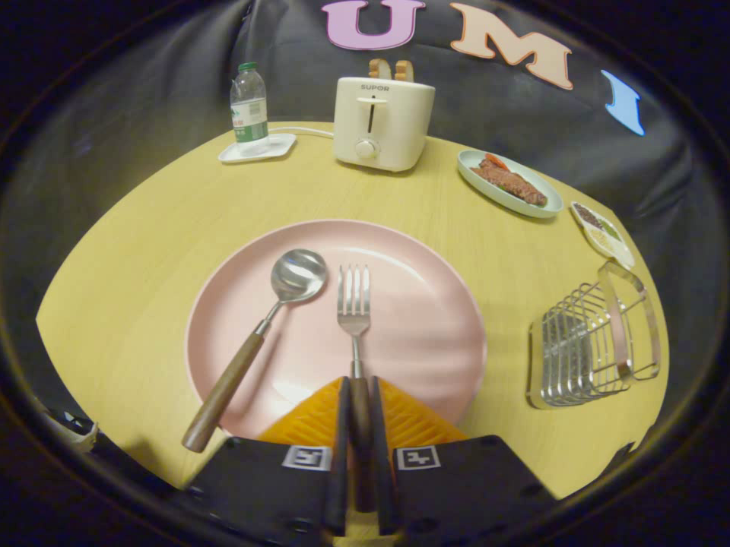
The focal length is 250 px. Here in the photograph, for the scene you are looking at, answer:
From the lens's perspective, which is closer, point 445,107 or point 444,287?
point 444,287

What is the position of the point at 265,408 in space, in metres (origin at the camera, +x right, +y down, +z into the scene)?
(-0.067, 0.103, 0.134)

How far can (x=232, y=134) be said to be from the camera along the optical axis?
0.49m

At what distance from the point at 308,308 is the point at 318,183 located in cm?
22.4

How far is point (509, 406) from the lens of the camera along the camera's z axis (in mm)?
152

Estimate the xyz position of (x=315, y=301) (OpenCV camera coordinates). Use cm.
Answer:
(-4.0, 2.5, 19.7)

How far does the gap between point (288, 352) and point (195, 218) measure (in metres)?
0.25

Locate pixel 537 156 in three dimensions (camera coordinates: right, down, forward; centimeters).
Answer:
(49.5, -39.7, 50.7)

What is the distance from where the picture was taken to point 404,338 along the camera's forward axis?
0.597ft

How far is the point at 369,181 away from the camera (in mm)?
335

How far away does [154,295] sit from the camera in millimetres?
192

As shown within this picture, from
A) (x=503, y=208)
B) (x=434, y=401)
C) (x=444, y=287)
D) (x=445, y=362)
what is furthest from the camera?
(x=503, y=208)

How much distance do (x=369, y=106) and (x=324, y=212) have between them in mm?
177

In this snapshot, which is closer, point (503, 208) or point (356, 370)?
point (356, 370)

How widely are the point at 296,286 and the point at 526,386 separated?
224 mm

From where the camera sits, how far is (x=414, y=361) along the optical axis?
0.17 m

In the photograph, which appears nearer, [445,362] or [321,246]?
[445,362]

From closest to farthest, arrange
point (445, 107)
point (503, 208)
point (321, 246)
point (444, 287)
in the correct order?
1. point (444, 287)
2. point (321, 246)
3. point (503, 208)
4. point (445, 107)

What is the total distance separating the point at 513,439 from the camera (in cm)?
13.1

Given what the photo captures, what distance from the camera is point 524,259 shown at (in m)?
0.26

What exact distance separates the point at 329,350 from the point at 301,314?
0.132ft

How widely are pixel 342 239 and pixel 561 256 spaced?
1.008 ft

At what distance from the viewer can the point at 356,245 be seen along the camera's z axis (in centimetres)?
23.0
